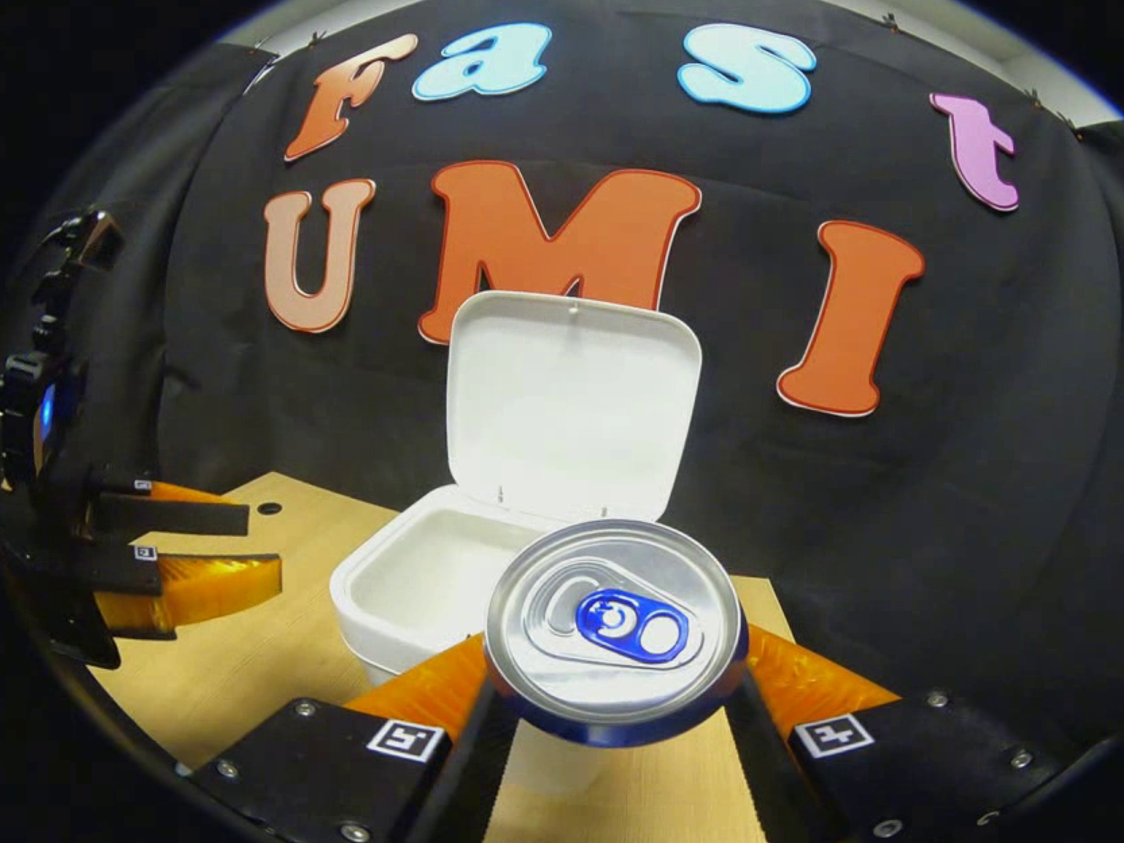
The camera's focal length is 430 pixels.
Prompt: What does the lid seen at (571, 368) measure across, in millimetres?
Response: ~180 mm

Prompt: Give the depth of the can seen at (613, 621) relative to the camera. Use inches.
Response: ~3.6 in

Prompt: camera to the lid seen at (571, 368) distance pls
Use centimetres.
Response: ~29.2 cm

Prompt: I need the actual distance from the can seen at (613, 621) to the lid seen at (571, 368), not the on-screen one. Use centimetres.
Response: ~22.6 cm

